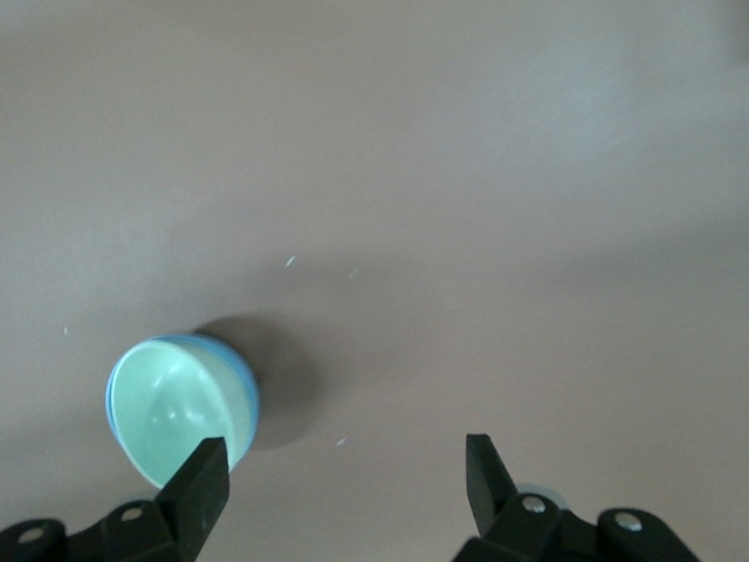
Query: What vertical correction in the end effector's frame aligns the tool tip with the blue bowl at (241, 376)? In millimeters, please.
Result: Down 43 millimetres
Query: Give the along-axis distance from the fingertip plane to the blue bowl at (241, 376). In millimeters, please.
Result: 212 millimetres
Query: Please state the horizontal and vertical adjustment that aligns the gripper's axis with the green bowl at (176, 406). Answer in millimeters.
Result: Left 169 millimetres; down 80 millimetres
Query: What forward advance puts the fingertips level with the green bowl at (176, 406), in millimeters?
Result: 237 millimetres
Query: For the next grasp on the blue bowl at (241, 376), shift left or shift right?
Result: Left
